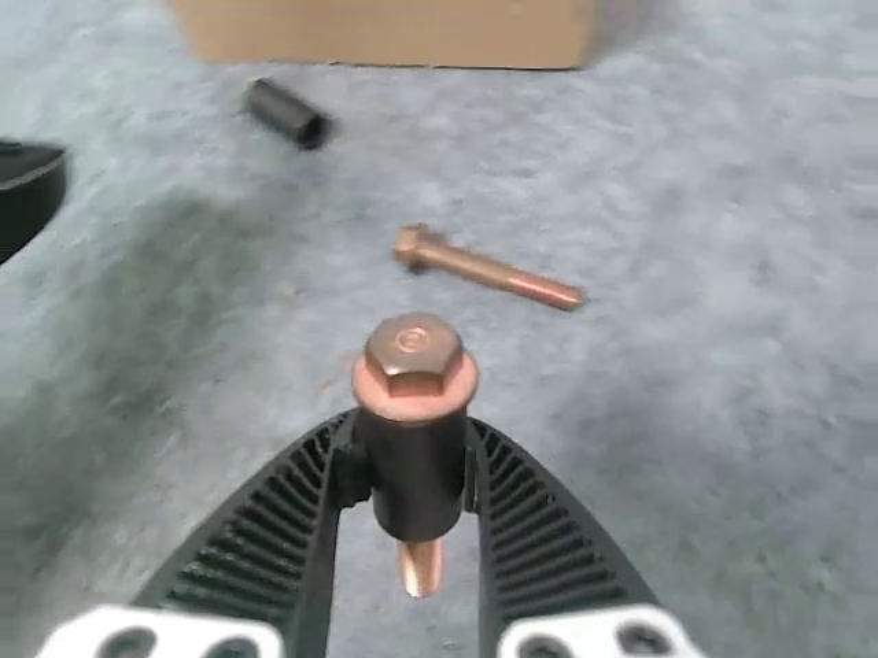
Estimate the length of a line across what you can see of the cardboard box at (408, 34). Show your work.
True size ≈ 18.4 cm
Edges: (185, 34), (591, 34)
Apparent size = 591 - 185 = 406 px
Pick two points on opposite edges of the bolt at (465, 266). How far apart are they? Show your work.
True size ≈ 7.2 cm
Edges: (397, 238), (568, 309)
Apparent size = √((568 - 397)² + (309 - 238)²) = 185 px
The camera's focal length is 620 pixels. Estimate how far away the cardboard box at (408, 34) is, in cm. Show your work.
Depth = focal length × true size / apparent size = 620 × 18.4 / 406 = 28.1 cm
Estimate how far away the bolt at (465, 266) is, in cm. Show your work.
Depth = focal length × true size / apparent size = 620 × 7.2 / 185 = 24.1 cm
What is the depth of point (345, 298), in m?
0.249
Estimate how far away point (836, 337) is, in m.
0.231
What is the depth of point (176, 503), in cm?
22.3
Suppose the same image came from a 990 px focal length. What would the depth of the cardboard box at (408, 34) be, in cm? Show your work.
Depth = focal length × true size / apparent size = 990 × 18.4 / 406 = 44.9 cm
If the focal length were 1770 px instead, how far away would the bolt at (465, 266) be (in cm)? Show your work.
Depth = focal length × true size / apparent size = 1770 × 7.2 / 185 = 68.9 cm
